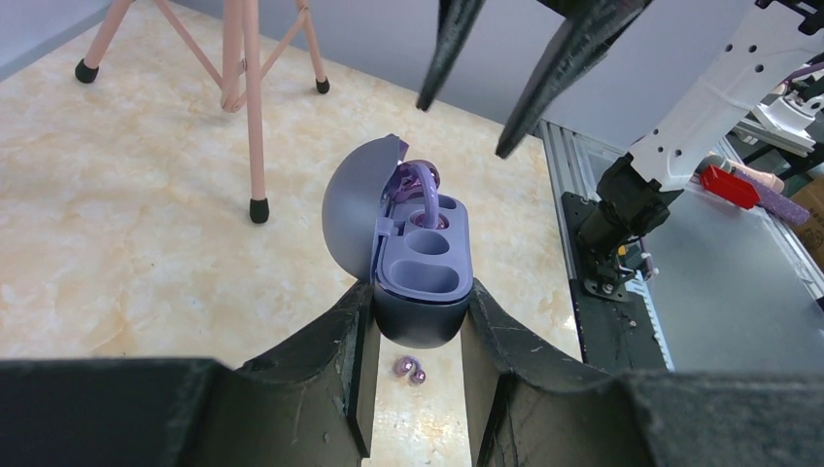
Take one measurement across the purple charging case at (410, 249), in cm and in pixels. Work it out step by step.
Physical size ≈ 6.1 cm
Edges: (349, 155), (460, 327)
Apparent size = √((460 − 349)² + (327 − 155)²) = 205 px
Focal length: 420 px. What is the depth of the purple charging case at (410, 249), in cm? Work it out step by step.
Distance = focal length × physical size ÷ apparent size = 420 × 6.1 ÷ 205 = 12.5 cm
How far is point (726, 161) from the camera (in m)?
0.90
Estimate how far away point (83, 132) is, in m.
0.45
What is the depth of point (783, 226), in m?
0.88
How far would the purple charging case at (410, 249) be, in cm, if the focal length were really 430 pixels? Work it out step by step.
Distance = focal length × physical size ÷ apparent size = 430 × 6.1 ÷ 205 = 12.8 cm
